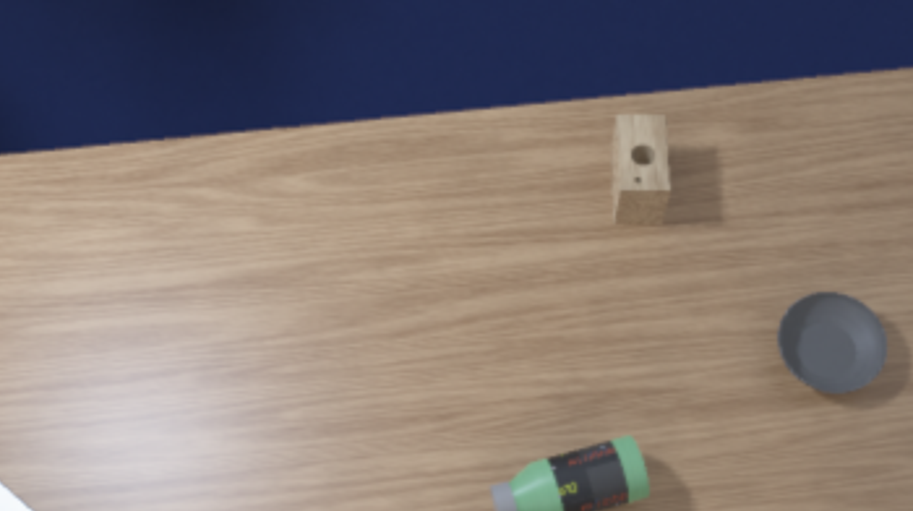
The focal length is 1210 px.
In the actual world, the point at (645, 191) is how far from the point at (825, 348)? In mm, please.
182 mm.

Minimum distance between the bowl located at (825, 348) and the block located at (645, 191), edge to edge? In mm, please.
122 mm.

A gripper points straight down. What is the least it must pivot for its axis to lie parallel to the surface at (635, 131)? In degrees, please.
89 deg.

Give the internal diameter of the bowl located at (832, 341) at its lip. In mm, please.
80 mm.

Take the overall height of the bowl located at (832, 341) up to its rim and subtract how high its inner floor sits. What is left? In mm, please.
17 mm.

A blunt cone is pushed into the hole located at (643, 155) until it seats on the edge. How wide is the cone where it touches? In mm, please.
19 mm.

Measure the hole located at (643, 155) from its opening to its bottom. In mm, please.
23 mm.

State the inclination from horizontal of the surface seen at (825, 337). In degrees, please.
1 deg.

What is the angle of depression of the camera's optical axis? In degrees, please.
63 deg.

